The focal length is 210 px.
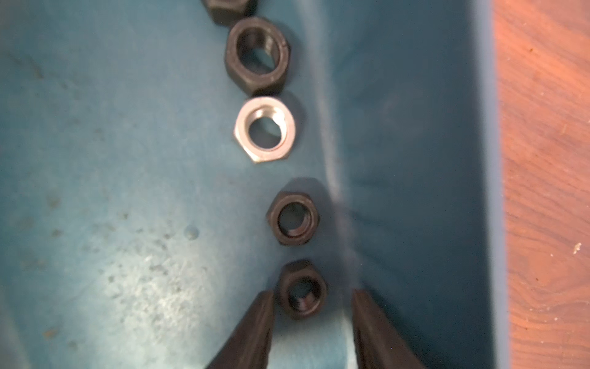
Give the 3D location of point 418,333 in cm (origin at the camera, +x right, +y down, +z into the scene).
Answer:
(4.0, 4.9, 7.3)

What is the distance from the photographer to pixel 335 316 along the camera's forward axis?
10.9 cm

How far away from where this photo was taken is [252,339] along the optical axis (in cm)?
6.4

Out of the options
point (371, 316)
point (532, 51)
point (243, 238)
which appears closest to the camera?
point (371, 316)

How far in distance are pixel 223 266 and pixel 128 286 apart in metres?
0.038

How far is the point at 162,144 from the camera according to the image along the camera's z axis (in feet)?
0.292

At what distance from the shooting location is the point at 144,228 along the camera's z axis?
0.289 ft

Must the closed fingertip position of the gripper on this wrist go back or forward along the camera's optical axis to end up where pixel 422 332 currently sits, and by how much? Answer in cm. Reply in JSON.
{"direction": "back", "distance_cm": 2.3}

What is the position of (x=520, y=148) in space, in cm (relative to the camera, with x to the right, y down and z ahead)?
(15.3, -2.5, 14.7)

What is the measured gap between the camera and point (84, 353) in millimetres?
84

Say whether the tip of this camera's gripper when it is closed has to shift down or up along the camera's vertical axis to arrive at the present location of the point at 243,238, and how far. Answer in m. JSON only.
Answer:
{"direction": "up", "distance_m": 0.028}

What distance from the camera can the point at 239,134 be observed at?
3.40 inches

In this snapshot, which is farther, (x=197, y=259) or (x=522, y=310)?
(x=522, y=310)

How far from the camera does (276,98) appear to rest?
0.099 m

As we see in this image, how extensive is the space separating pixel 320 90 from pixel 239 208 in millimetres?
66

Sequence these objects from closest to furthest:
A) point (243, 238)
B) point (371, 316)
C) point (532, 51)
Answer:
point (371, 316), point (243, 238), point (532, 51)

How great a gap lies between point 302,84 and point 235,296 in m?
0.100

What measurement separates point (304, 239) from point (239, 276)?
0.036m

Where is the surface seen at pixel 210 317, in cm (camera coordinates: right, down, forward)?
(-4.4, 5.7, 9.5)

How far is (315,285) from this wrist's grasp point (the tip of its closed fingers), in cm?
0.8

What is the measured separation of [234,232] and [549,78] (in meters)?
0.241

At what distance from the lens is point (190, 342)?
0.307ft

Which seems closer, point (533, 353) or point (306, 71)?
point (306, 71)

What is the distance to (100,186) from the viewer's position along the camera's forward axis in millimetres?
84

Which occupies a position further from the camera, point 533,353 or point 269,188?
point 533,353

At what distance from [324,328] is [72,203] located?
0.403 feet

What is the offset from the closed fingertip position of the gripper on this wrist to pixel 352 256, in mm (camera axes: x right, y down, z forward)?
(19, -17, 11)
